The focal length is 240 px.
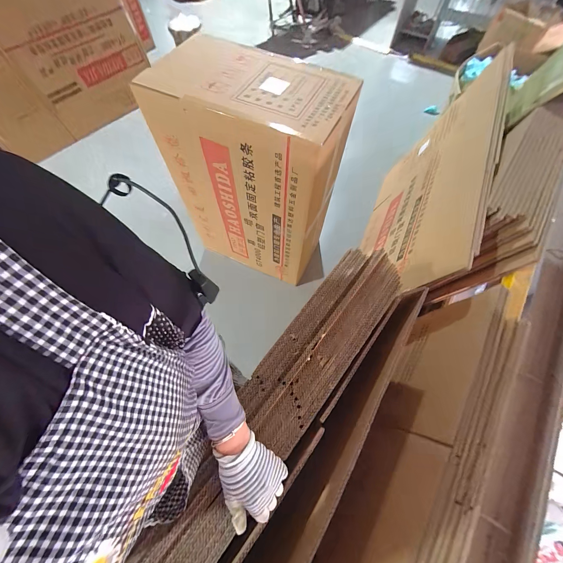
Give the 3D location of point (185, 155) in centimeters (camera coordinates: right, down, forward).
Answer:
(-40.8, -53.5, 103.5)

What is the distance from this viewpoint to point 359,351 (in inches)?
21.23

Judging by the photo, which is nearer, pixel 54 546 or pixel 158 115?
pixel 54 546

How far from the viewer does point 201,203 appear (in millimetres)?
1268

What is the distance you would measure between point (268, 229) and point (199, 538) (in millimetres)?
1066

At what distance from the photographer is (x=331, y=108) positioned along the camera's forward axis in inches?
31.78

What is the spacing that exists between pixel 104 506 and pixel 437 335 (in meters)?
0.983

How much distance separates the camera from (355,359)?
53.2 centimetres

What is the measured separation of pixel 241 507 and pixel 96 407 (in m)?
0.363

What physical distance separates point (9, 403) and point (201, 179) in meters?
1.145

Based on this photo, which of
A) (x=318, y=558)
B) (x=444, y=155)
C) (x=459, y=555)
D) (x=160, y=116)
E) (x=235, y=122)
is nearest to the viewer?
(x=459, y=555)

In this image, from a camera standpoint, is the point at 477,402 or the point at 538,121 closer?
the point at 477,402

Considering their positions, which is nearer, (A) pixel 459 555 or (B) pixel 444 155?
(A) pixel 459 555

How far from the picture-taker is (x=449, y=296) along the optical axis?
3.149ft

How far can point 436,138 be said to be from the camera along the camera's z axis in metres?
1.451

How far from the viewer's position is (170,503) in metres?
0.366

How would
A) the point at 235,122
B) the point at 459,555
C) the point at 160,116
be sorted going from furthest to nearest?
the point at 160,116
the point at 235,122
the point at 459,555

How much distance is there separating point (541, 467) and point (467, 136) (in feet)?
5.510

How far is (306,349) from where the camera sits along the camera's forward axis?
52.9 centimetres

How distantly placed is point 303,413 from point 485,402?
0.381 m

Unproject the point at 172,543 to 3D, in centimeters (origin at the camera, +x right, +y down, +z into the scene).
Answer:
(-17.7, 42.8, 39.7)

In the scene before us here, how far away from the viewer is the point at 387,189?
183.2cm

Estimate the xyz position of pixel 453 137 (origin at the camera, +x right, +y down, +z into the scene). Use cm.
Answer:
(96.8, -80.8, 136.7)
